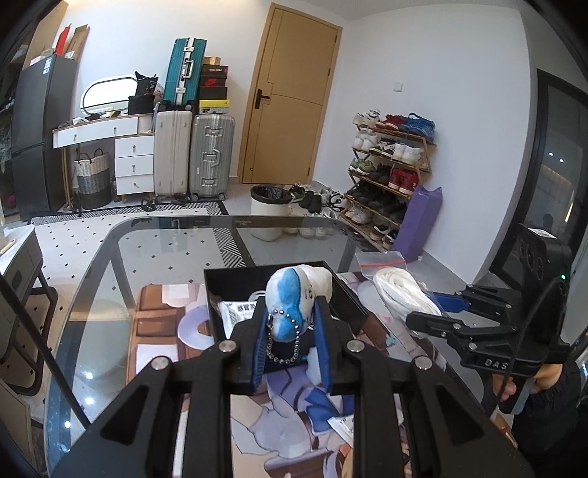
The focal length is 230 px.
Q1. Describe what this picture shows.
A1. Two black robotic grippers hold items above a glass table with a dark open box on it, in a room with suitcases, a wooden door and a rack full of shoes.

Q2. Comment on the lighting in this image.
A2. The room is brightly and fairly evenly lit.

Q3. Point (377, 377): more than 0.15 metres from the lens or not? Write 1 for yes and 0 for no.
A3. 0

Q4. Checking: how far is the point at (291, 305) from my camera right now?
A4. Around 0.1 metres.

